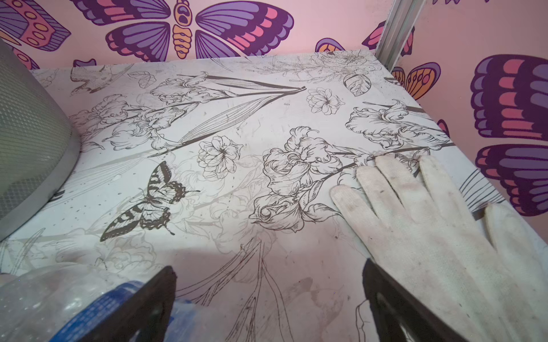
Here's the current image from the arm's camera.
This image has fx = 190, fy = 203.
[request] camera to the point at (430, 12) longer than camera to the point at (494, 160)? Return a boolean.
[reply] true
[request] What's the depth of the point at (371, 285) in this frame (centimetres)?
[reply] approx. 8.9 centimeters
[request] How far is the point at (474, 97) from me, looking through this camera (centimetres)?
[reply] approx. 26.4 centimeters
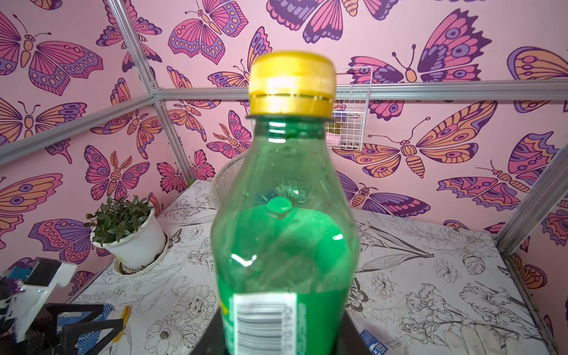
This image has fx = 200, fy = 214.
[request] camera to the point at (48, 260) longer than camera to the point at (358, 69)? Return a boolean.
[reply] false
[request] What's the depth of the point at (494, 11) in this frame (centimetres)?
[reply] approx. 36.7 centimeters
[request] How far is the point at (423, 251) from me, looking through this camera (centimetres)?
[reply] approx. 57.1 centimeters
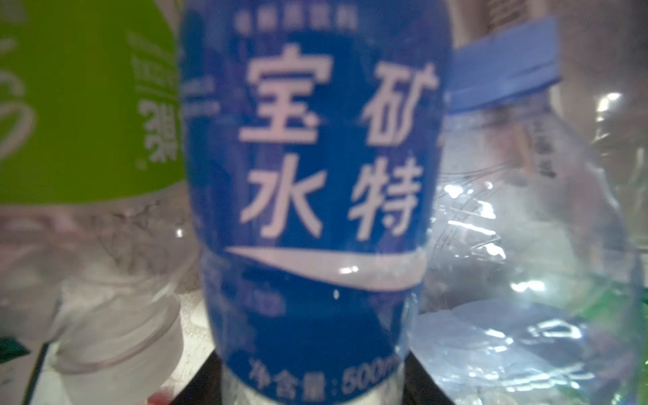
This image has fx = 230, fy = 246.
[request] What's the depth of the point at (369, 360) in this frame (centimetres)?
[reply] approx. 5.1 centimeters
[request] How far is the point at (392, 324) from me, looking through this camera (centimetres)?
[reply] approx. 6.8 centimeters
